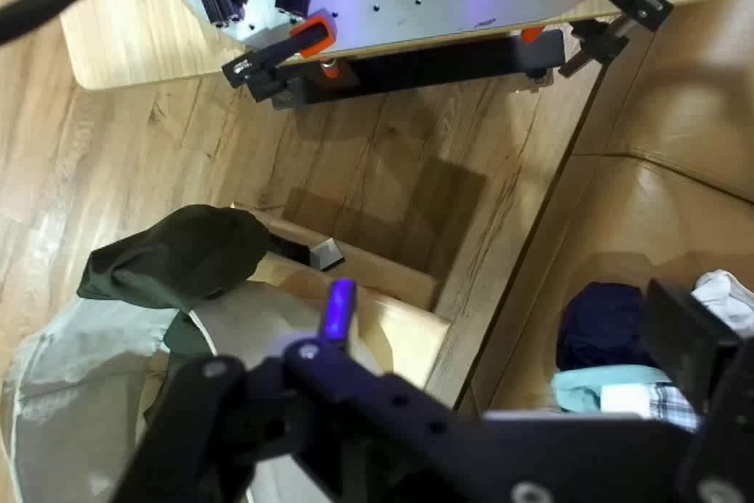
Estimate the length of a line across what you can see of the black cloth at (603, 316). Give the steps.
Real span ≈ 12.9 cm
Edges: (602, 283), (606, 365)
Span in the image = √((606 − 602)² + (365 − 283)²) = 82 px
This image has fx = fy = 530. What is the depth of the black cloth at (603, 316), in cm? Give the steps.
Depth = focal length × real span / span in the image = 530 × 12.9 / 82 = 83.4 cm
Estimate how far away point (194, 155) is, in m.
1.283
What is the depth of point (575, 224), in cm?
97.3
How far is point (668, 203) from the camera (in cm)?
88.0
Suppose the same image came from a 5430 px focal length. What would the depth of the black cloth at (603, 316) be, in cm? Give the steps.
Depth = focal length × real span / span in the image = 5430 × 12.9 / 82 = 854.2 cm
